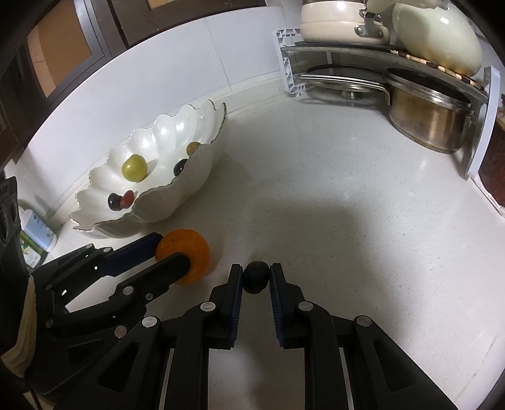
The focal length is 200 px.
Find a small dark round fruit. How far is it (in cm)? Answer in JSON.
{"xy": [256, 279], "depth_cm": 11.1}
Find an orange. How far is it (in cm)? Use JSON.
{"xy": [193, 249], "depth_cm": 14.0}
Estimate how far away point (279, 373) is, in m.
0.10
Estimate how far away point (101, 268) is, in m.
0.11
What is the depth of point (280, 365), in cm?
10.6
